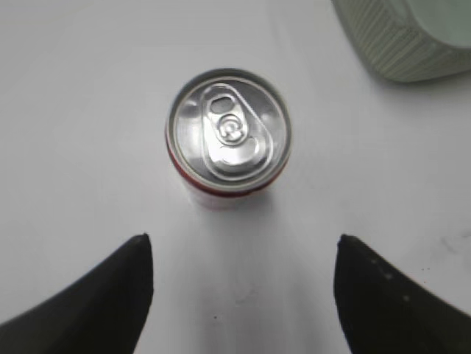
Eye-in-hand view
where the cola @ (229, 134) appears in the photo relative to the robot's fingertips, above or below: above
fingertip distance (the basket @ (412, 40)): 252mm
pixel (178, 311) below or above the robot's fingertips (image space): below
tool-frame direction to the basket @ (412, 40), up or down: up
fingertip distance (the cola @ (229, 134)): 73mm
